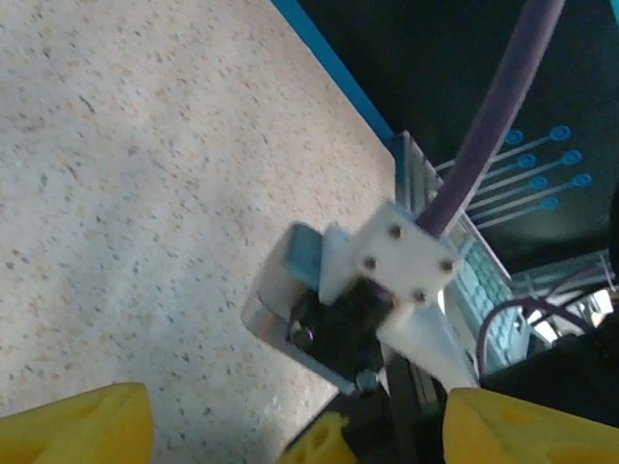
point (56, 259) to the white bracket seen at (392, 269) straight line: 11.8 centimeters
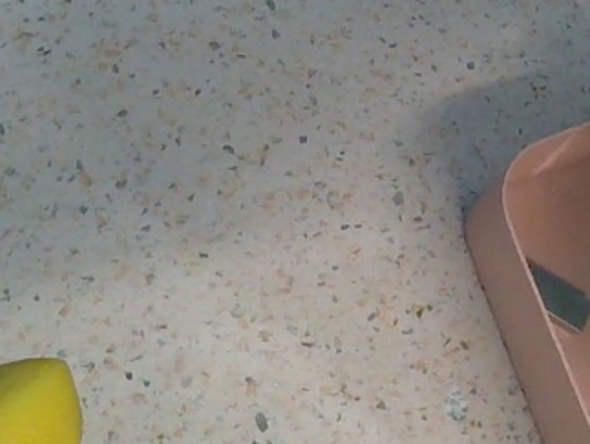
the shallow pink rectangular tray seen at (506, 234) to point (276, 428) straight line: 9.1 centimeters
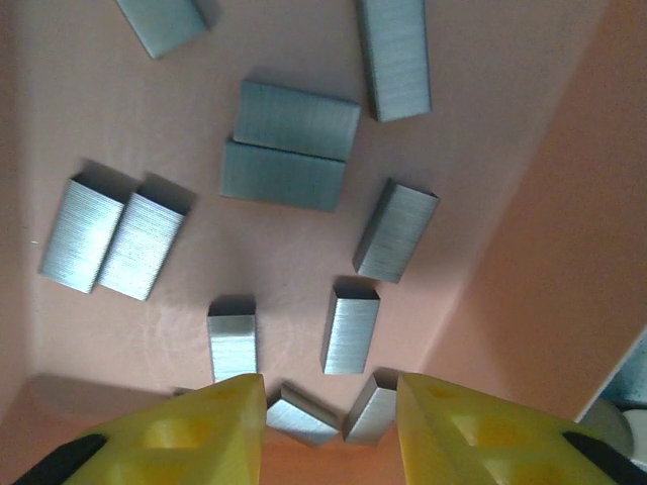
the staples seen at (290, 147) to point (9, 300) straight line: 8.1 centimeters
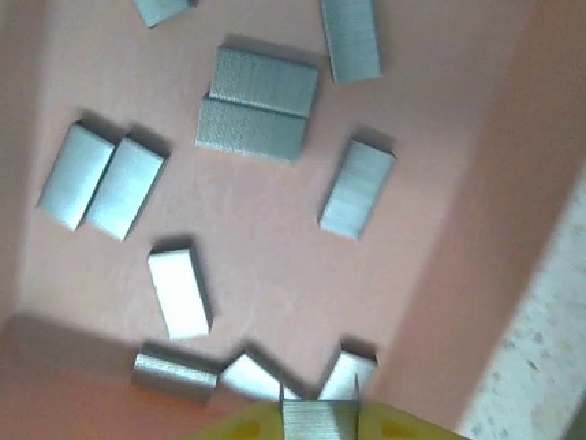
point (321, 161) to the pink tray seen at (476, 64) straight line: 4.7 centimeters
